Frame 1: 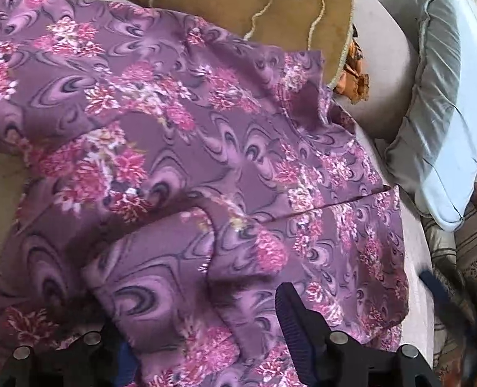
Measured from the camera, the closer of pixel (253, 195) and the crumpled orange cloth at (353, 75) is pixel (253, 195).
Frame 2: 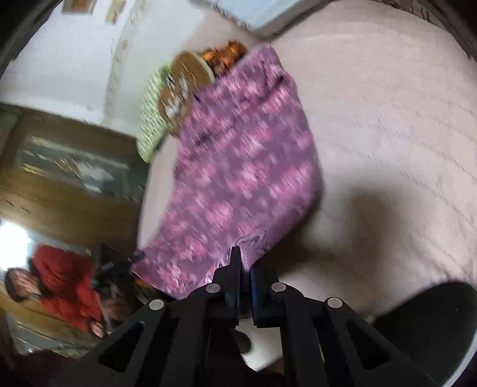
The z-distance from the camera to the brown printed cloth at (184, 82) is 57 centimeters.
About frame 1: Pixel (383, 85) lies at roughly 36 centimeters from the camera.
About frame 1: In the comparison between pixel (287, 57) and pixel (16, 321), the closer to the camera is pixel (16, 321).
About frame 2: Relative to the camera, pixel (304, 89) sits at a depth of 22 centimeters.
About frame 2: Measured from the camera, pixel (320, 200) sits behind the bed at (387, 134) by 6 centimeters.
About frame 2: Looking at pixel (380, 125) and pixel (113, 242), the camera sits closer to pixel (380, 125).
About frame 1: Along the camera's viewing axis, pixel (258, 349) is 12 centimeters out.
